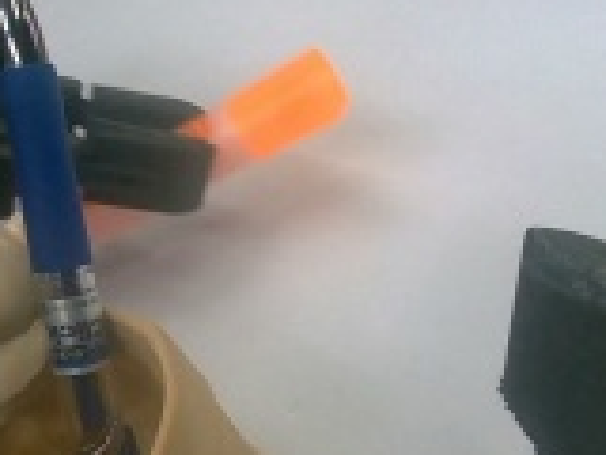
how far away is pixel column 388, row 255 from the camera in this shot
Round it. 26 cm.
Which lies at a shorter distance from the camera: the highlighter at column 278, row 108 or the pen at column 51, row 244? The pen.
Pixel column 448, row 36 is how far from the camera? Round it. 35 cm.
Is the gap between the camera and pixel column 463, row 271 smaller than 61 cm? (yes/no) Yes.
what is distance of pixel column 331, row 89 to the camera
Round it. 26 cm.
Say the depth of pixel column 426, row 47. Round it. 34 cm.
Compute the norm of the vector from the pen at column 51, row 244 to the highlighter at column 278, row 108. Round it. 12 cm.
